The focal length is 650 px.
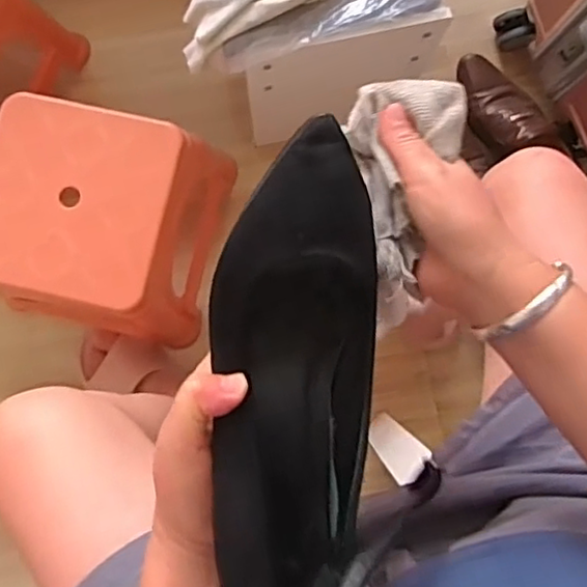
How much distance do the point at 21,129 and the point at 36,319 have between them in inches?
12.53

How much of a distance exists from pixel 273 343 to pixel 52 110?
1.666 ft

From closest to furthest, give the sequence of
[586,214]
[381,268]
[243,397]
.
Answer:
[243,397], [381,268], [586,214]

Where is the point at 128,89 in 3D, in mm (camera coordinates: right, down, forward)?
(-313, -384, 1161)

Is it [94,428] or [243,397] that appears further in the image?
[94,428]

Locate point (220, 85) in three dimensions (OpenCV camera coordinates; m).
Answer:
(-0.136, -0.384, 1.142)

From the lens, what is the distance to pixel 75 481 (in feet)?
1.62

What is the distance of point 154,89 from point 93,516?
863 millimetres

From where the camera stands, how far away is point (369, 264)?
12.99 inches

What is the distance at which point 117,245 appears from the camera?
2.358 ft

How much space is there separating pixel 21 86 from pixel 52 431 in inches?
26.75

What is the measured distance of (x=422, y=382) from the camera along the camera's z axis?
3.240 feet

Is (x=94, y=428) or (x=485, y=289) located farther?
(x=94, y=428)

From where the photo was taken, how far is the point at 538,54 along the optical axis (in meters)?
0.92

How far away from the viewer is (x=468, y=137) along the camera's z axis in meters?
0.96

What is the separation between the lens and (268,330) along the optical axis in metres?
0.33

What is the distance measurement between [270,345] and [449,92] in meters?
0.17

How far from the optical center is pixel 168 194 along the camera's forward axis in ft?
2.38

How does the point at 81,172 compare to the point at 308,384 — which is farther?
the point at 81,172

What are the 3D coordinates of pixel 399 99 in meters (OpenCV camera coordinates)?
(0.061, -0.114, 0.366)

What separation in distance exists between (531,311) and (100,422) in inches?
13.32

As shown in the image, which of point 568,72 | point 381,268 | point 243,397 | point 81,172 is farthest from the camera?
point 568,72

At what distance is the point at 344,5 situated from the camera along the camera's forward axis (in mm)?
625
